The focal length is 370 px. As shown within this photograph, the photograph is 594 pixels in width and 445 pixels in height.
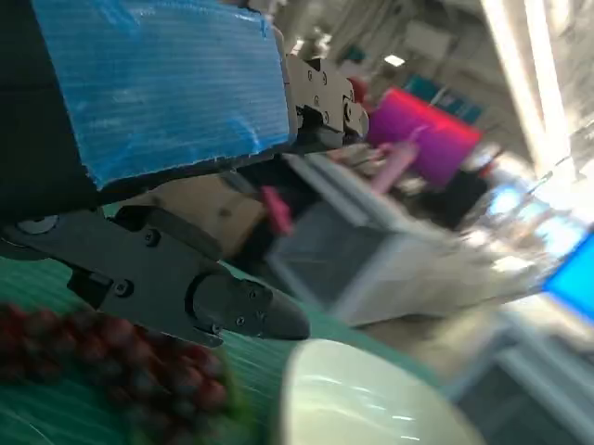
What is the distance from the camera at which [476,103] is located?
447.3 cm

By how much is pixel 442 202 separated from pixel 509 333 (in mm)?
1088

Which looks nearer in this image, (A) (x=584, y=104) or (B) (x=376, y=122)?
(B) (x=376, y=122)

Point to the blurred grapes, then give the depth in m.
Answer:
(112, 356), 0.231 m

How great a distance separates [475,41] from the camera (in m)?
4.432

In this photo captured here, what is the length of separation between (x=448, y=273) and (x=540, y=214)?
201.9cm

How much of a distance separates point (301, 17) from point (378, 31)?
1.298 metres

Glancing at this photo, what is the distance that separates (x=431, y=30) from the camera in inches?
182.28

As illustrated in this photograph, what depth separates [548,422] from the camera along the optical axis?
1149mm

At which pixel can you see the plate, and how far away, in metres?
(362, 400), 0.374 metres

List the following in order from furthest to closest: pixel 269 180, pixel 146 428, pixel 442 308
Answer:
pixel 442 308 → pixel 269 180 → pixel 146 428

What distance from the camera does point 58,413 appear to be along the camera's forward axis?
21.7 cm

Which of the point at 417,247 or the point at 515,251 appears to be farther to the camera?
the point at 515,251

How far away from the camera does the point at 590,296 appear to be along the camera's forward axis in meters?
1.158

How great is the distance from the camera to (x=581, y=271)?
1.179 meters

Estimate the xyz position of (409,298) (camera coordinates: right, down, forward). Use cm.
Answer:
(86.3, 56.2, 274.9)

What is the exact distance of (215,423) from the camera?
243 millimetres

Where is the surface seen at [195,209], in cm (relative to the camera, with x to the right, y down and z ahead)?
(-60.0, -9.4, 217.8)

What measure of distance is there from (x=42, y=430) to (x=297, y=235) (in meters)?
2.005
